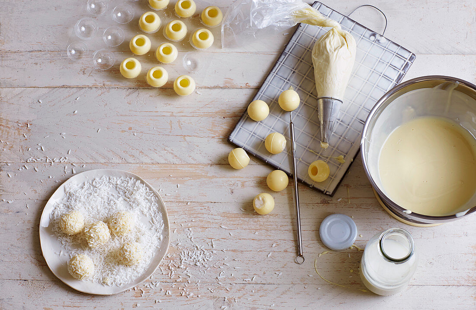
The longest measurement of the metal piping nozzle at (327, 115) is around 0.06 metres.
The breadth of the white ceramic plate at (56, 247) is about 0.16 metres.
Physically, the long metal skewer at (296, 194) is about 0.18 metres in length.
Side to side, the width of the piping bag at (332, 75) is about 0.04 metres.
